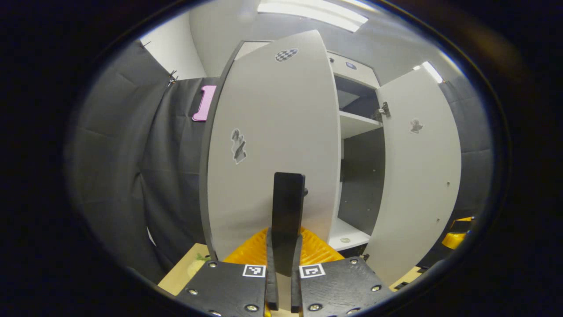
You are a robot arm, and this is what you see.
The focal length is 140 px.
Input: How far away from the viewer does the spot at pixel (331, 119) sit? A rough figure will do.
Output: 145 mm
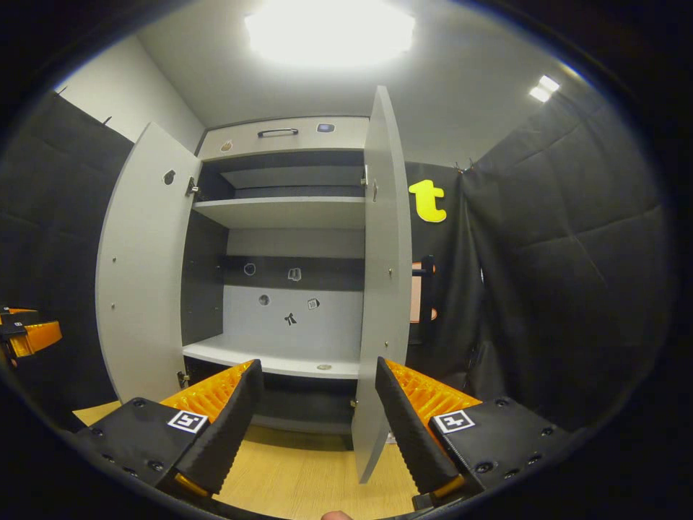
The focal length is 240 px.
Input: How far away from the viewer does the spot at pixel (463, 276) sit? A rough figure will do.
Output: 961 mm
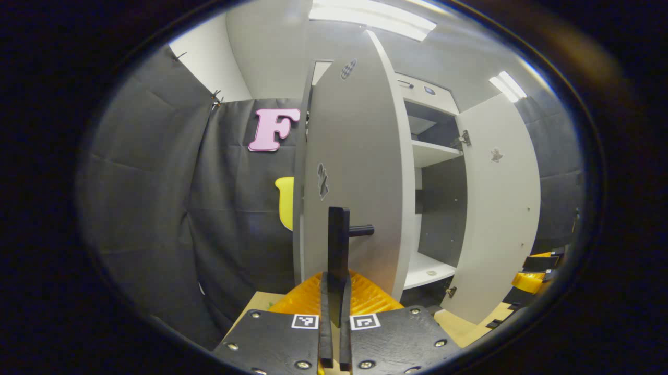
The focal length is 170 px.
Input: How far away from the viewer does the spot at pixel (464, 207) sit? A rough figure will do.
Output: 428 mm
